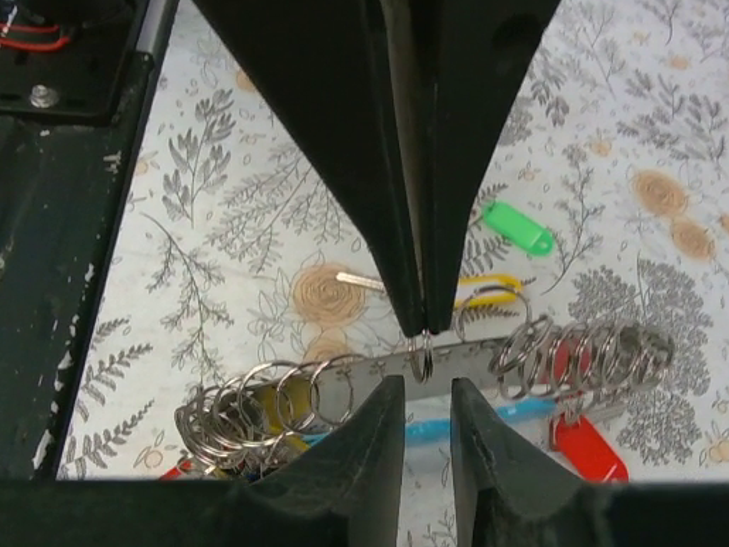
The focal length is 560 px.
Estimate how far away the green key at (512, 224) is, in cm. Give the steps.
Real span ≈ 4.8 cm
Endpoints: (484, 207), (551, 249)
Apparent span = √((551 - 484)² + (249 - 207)²) = 79 px
Depth = focal length · real span / apparent span = 560 · 4.8 / 79 = 34.0 cm
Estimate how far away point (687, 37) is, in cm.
47.7
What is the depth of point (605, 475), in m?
0.269
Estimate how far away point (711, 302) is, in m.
0.339
